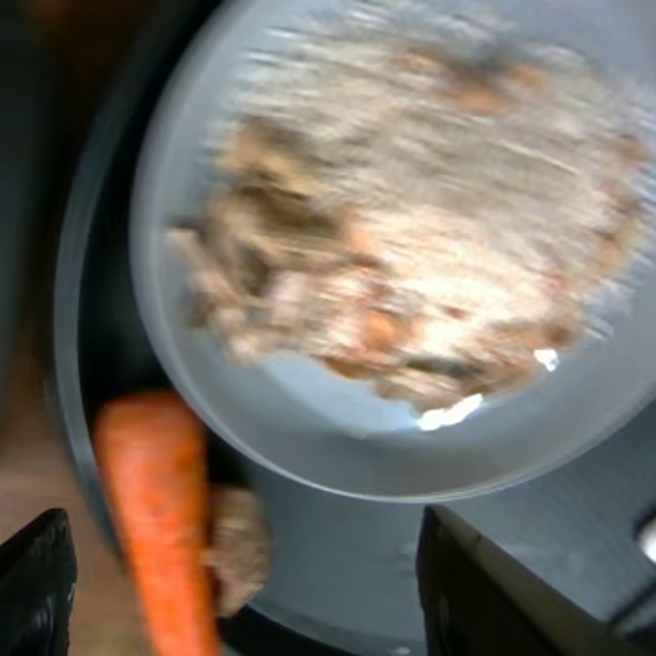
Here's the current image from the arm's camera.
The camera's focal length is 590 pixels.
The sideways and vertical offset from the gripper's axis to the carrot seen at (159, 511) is 2.9cm left and 6.6cm down.
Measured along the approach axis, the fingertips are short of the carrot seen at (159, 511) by 7.6cm.
